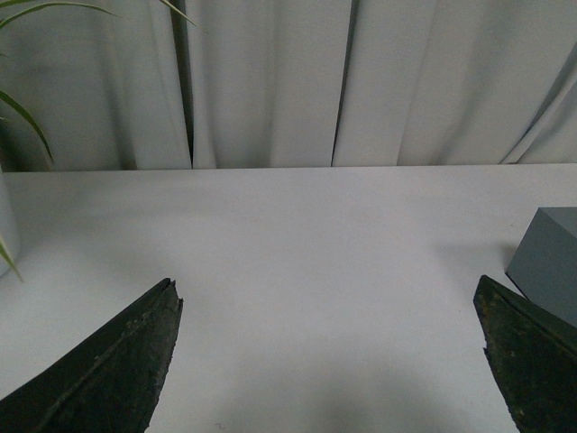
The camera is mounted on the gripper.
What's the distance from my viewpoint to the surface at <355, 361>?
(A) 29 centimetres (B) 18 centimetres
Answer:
A
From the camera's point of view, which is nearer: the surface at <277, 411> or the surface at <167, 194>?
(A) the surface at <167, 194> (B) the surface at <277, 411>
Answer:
B
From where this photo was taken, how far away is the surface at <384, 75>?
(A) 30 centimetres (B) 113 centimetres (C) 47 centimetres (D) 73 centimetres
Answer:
C
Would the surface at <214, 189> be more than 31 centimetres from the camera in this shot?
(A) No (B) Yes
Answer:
B
